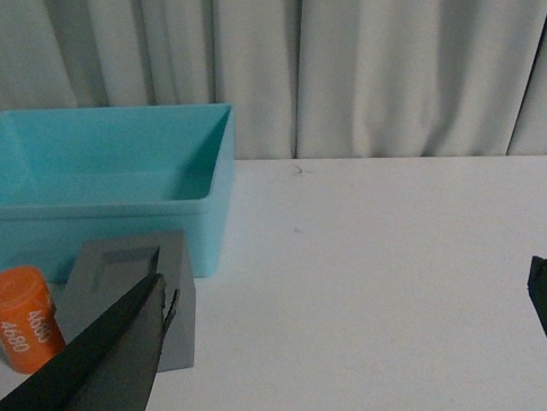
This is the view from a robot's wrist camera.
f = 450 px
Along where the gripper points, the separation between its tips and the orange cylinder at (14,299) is 6.9 inches.
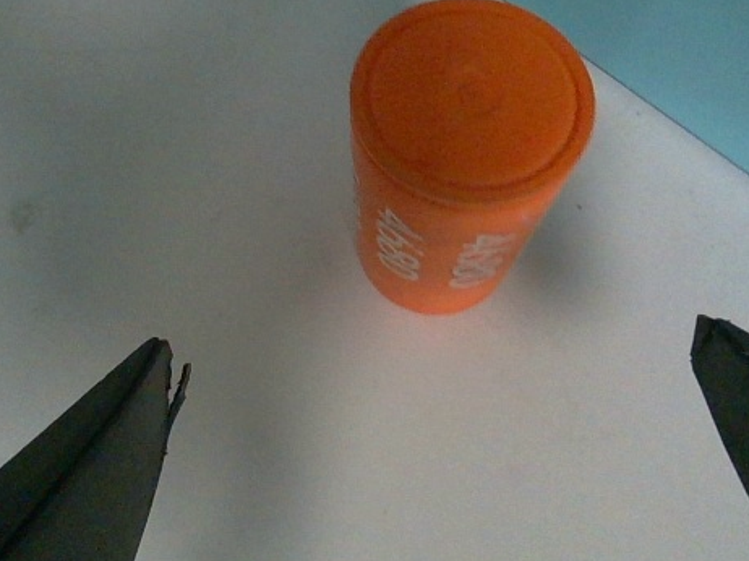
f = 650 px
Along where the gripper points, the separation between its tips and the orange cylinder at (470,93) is 1.6 inches.
